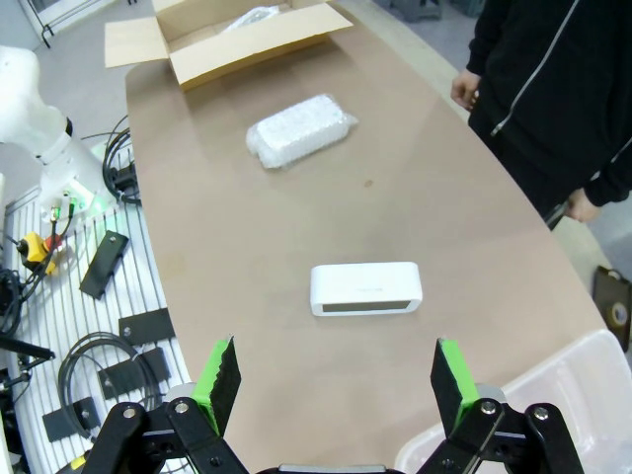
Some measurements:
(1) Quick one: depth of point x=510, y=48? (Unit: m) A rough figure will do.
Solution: about 0.54 m
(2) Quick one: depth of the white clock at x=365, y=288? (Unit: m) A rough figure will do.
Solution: about 0.41 m
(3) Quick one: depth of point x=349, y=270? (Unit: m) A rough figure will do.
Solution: about 0.42 m
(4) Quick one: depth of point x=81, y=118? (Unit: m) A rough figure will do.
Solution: about 1.94 m
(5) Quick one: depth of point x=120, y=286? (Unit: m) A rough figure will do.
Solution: about 0.66 m
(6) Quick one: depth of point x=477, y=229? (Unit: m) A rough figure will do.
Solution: about 0.52 m
